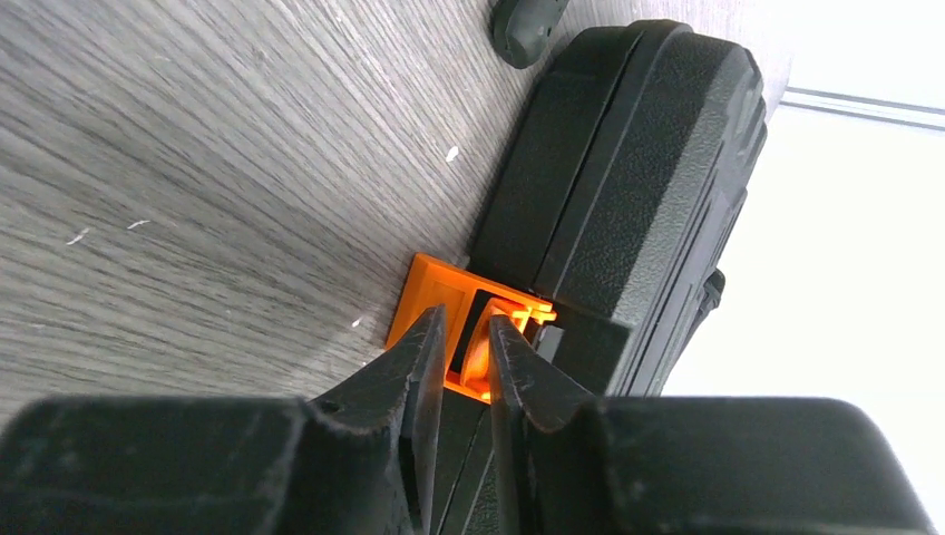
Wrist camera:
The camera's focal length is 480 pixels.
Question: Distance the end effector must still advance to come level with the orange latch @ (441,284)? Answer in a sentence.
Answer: Along where the gripper points, the separation between its tips and the orange latch @ (441,284) is 13 mm.

